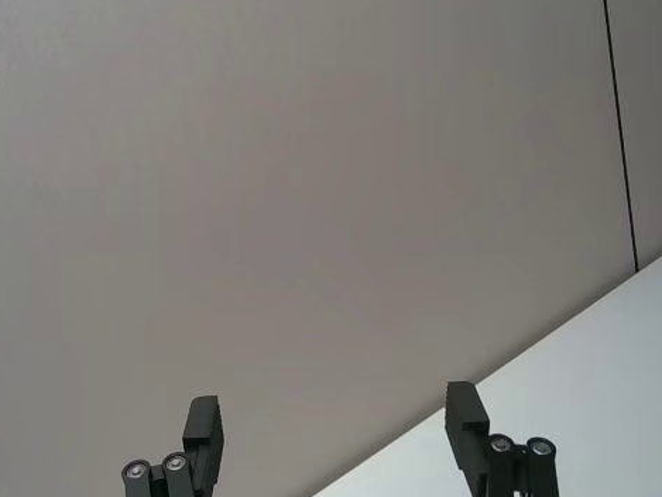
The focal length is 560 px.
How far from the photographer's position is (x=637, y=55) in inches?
22.03

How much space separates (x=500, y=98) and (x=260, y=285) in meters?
0.262

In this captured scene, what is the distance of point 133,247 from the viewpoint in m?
0.345

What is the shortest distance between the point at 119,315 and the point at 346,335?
17.0 cm

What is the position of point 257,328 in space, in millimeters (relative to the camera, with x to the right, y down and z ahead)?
(-52, 56, 392)

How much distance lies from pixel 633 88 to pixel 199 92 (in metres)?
0.445

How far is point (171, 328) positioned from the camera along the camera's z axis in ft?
1.192

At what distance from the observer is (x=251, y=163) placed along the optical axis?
0.374 m

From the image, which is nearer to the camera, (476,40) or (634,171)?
(476,40)

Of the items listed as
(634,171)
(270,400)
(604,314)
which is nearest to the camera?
(270,400)

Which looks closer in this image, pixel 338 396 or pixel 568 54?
pixel 338 396

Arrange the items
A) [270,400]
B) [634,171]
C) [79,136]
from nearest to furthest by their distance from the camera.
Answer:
[79,136] < [270,400] < [634,171]

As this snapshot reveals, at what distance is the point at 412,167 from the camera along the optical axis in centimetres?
44.0

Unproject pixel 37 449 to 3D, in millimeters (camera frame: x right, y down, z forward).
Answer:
(-179, 123, 332)

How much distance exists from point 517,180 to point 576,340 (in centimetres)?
14.4

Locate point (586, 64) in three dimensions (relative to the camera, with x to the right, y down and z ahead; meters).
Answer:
(0.238, -0.172, 0.523)

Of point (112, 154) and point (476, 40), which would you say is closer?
point (112, 154)

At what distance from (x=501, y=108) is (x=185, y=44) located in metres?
0.274

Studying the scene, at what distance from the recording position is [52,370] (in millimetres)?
332

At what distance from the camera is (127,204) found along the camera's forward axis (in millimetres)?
339

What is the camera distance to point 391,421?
469 millimetres

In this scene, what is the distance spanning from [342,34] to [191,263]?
0.634 ft

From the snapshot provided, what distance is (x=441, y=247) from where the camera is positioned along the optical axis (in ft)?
1.523
